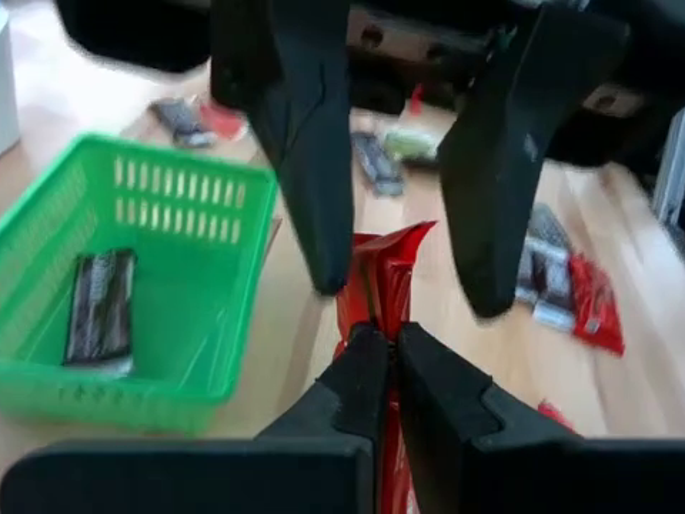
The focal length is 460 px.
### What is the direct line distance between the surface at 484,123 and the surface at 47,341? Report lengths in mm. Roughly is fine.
217

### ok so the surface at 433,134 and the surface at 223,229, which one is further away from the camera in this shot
surface at 433,134

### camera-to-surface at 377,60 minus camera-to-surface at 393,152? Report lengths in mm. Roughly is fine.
-303

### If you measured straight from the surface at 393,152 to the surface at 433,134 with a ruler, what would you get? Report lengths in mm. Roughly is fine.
78

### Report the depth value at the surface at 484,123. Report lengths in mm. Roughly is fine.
124

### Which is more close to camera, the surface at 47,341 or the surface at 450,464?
surface at 450,464

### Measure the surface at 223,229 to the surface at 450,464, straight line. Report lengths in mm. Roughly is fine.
245

